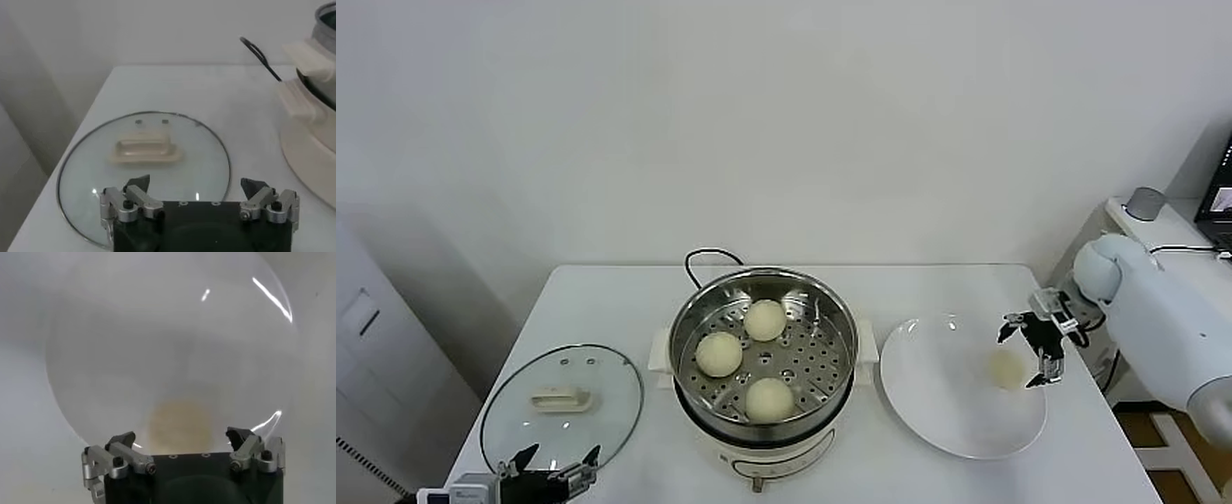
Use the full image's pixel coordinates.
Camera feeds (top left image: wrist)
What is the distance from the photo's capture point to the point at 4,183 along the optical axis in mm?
622

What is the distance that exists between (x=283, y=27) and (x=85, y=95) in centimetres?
61.2

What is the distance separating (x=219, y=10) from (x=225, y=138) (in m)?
0.340

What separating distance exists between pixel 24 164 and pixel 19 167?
20 mm

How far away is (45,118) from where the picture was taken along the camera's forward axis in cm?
81.4

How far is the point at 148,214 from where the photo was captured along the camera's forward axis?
14.9 centimetres

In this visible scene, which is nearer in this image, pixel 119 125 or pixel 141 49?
pixel 119 125

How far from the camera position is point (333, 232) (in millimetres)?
278

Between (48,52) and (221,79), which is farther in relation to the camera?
(48,52)

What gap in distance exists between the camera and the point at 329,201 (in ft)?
0.965

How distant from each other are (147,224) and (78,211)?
0.219 metres

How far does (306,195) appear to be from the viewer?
0.320 metres

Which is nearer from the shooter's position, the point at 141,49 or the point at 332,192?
the point at 332,192

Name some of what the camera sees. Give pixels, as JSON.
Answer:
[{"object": "glass lid", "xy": [144, 167]}]

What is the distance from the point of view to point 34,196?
73.1cm

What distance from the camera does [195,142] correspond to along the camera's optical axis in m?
0.412

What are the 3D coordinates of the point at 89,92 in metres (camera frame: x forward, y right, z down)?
(0.731, -0.247, -0.107)

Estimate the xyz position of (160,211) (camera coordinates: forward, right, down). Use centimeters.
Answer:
(14.9, -0.5, 5.6)
